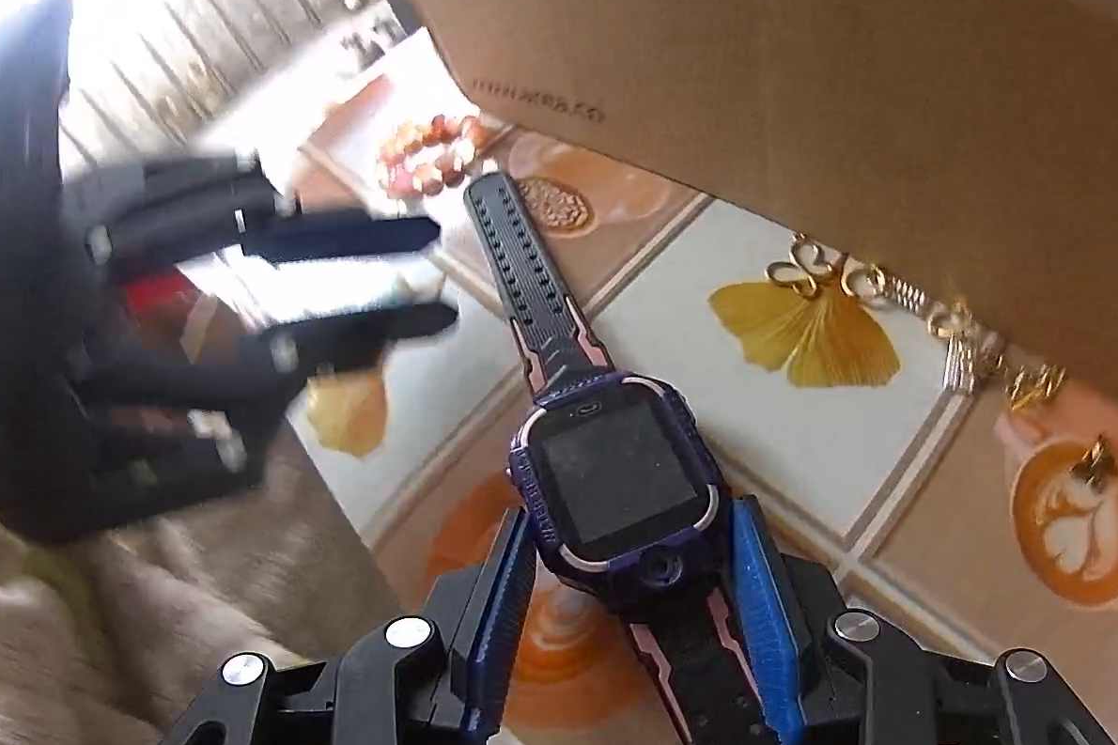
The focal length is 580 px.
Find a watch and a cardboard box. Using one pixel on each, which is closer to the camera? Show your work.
Watch: at (614, 473), depth ~ 10.0 cm
Cardboard box: at (986, 54), depth ~ 6.8 cm
Depths: 6.8 < 10.0
Closer: cardboard box
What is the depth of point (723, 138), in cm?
13.0
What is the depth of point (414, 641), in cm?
7.3
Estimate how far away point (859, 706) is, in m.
0.07
